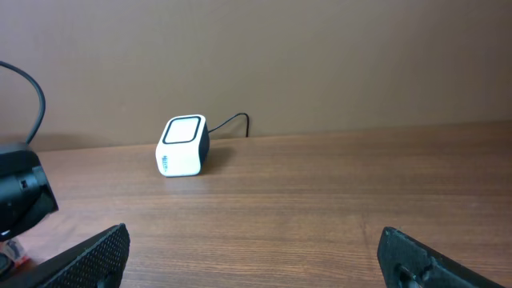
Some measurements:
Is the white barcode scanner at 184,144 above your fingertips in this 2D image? Yes.
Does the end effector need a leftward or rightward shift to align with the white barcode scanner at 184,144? That's left.
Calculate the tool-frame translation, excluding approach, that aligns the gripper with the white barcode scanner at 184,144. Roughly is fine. Move the gripper 14 cm left and 14 cm down.
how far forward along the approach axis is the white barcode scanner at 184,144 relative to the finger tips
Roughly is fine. It's 38 cm.
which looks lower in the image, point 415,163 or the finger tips The finger tips are lower in the image.
